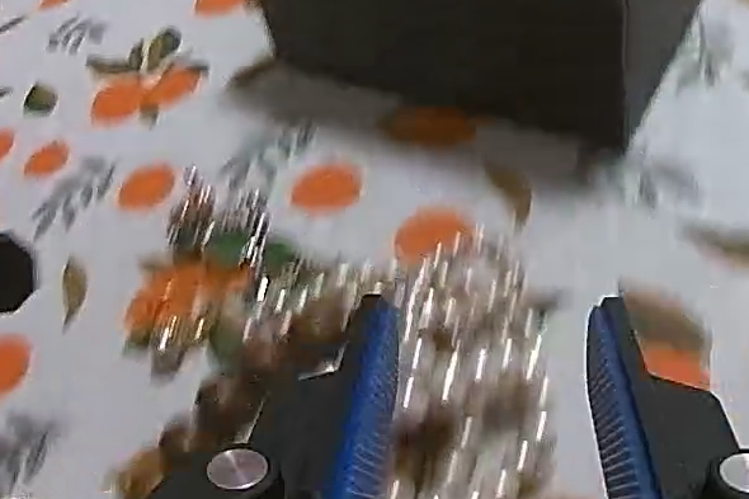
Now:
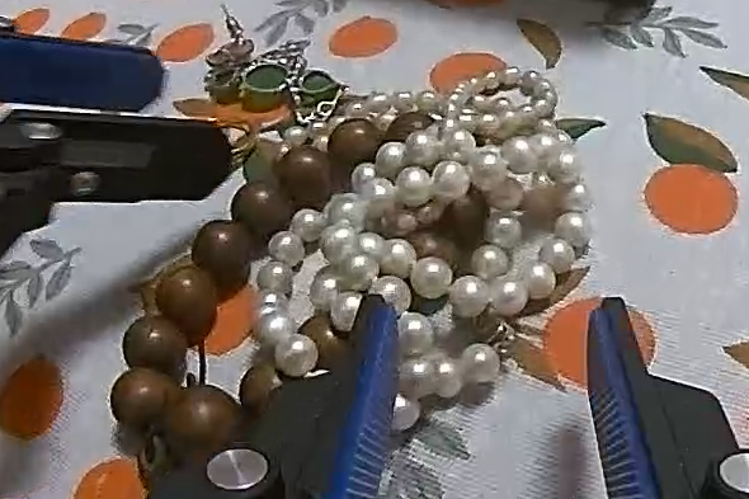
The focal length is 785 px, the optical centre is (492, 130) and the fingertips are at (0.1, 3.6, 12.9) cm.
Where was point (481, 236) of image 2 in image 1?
[445, 444]
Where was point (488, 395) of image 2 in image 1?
out of view
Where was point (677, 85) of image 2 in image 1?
[651, 247]
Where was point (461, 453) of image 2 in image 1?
out of view
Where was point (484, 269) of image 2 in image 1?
[448, 477]
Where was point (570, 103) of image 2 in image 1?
[539, 272]
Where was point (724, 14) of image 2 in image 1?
[704, 153]
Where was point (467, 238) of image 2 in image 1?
[431, 447]
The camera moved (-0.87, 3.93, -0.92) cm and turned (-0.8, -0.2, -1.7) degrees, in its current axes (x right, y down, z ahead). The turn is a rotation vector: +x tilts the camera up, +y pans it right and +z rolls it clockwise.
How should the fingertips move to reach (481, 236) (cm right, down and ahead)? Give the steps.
Same point in image 1: (445, 444)
Lens distortion: too large to triangulate
Depth ≈ 15.7 cm
Right of the camera = (x - centre x) * depth / focal length = (481 - 492) * 15.7 / 785 = -0.2 cm
Down from the camera = (y - centre y) * depth / focal length = (236 - 130) * 15.7 / 785 = 2.1 cm
From the fingertips = (right, down, depth) - fingertips = (-0.2, 2.1, 15.7) - (0.1, 3.6, 12.9) = (-0.3, -1.5, 2.8) cm
Between the fingers? no
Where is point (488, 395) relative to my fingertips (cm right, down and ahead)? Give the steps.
Same point in image 1: out of view, so can't triangulate
Depth ≈ 14.2 cm
Right of the camera ≈ -0.1 cm
Down from the camera ≈ 5.0 cm
From the fingertips = (right, down, depth) - fingertips = (-0.1, 5.0, 14.2) - (0.1, 3.6, 12.9) = (-0.2, 1.4, 1.3) cm
Between the fingers? maybe
